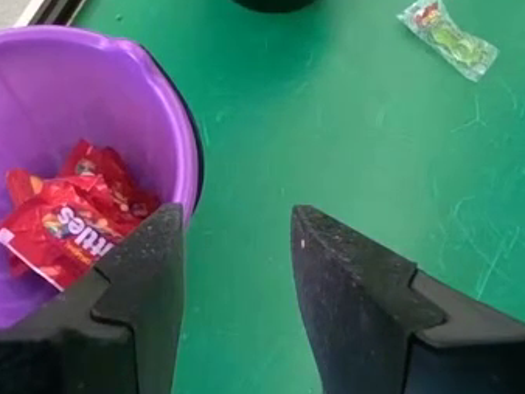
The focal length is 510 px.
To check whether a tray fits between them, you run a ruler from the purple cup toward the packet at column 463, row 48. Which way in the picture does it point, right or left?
right
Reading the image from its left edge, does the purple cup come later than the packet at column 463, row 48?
no
